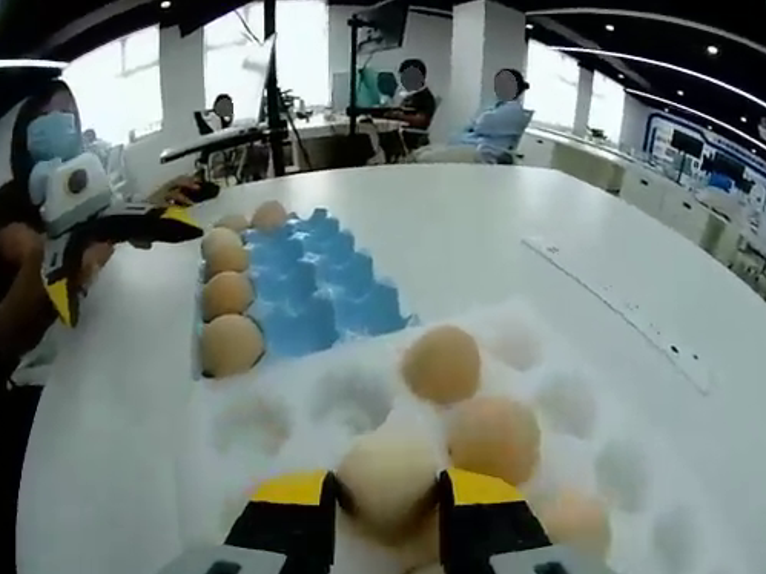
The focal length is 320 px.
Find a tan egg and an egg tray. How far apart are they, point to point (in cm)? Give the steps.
Tan egg: pixel (439, 364), depth ≈ 15.6 cm
Egg tray: pixel (290, 416), depth ≈ 14.8 cm
Offset across the image ≈ 7.7 cm
Depth offset = 15.6 − 14.8 = 0.8 cm
Distance = √(offset across the image² + depth offset²) = √(7.7² + 0.8²) = 7.7 cm
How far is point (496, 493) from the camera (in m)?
0.087
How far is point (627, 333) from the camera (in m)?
0.250
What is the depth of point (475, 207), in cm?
48.5
